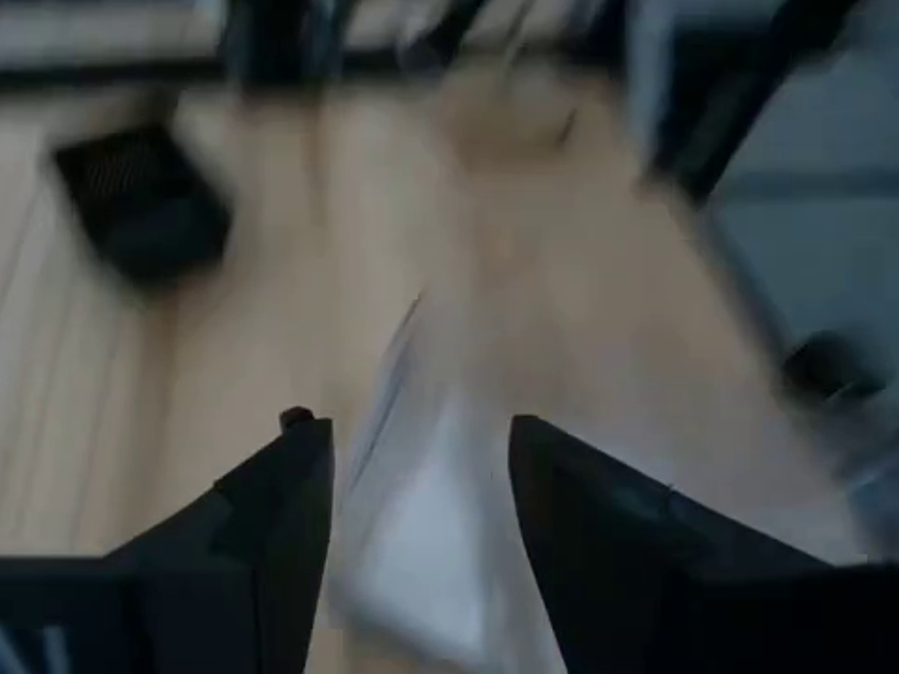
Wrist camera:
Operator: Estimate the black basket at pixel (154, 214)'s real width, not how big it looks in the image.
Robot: 0.091 meters.
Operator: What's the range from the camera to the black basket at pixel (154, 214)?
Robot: 0.436 meters.
